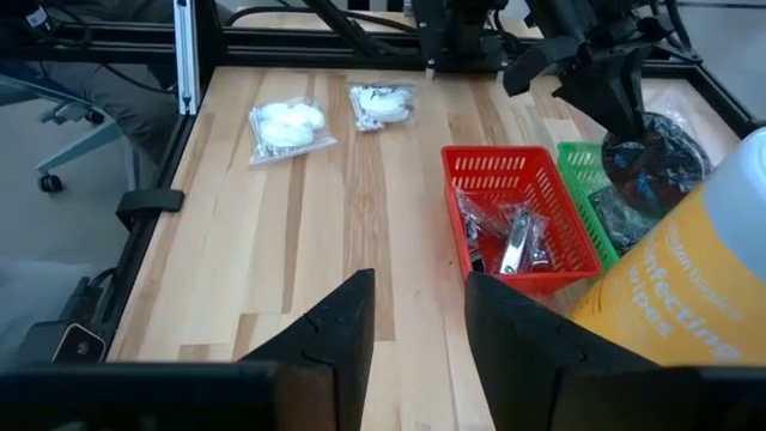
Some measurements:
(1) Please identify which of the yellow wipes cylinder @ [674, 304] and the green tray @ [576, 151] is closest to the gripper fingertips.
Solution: yellow wipes cylinder
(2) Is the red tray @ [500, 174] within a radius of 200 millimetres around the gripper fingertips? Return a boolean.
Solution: false
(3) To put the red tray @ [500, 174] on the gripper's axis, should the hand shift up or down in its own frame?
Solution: down
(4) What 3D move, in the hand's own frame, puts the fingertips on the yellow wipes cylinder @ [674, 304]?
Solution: right 146 millimetres, then down 61 millimetres, then forward 82 millimetres
